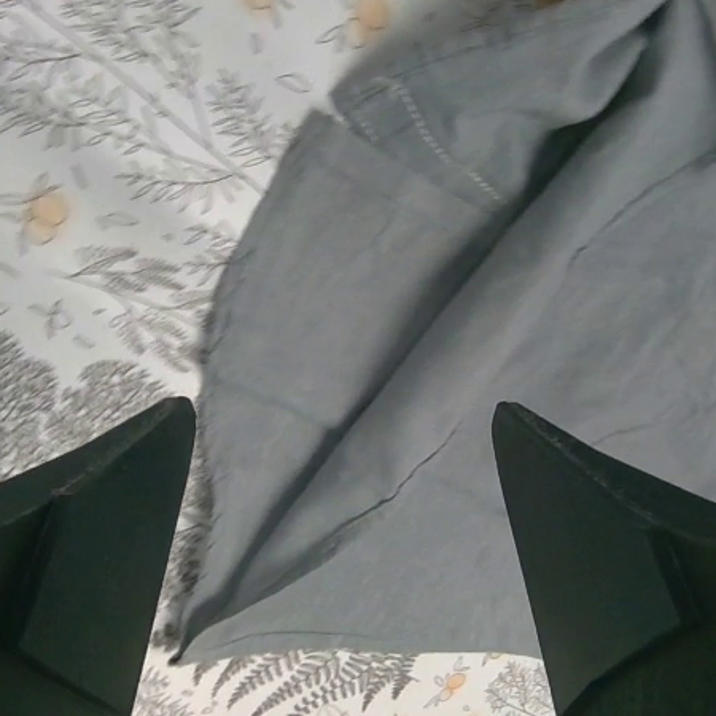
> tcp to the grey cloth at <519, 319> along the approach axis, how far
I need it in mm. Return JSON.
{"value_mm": 93}
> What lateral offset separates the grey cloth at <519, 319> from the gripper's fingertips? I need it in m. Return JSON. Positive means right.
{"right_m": 0.073}
